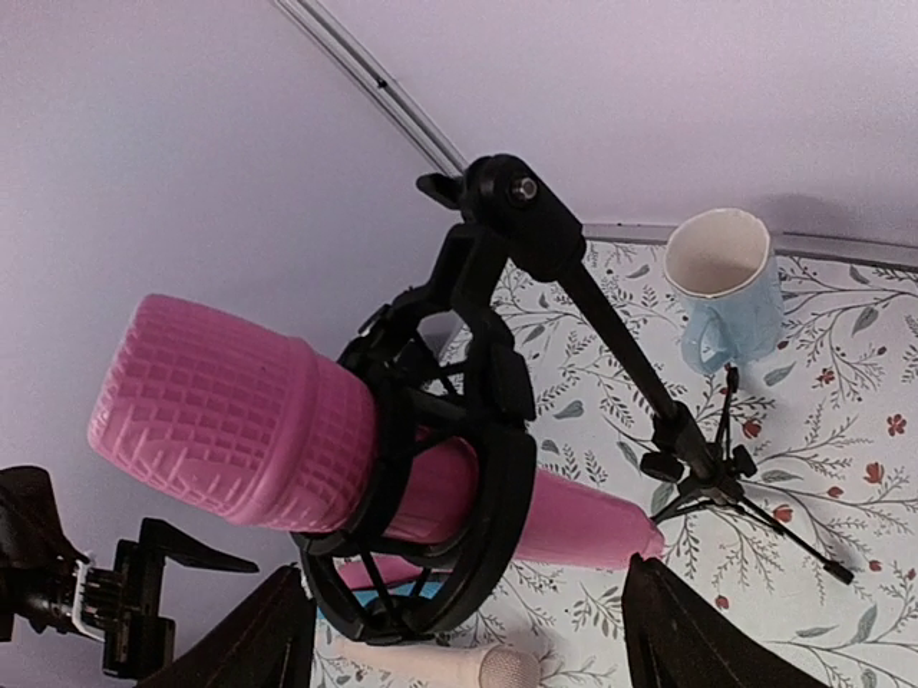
<question>Suppose someone insists the beige microphone is not closer to the camera than the pink-headed mic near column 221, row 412. Are they right or wrong?</question>
<answer>Right</answer>
<question>If this photo were converted to a disparity image with closer points shown lighter, which would be darker, the pink-headed mic or the beige microphone?</question>
<answer>The beige microphone</answer>
<question>If only the left half of the picture were kept, would the pink-headed mic be cropped out?</question>
<answer>No</answer>
<question>Where would you grab the pink-headed mic, its left or right side, to pull it in toward the middle of the image?</question>
<answer>Right</answer>
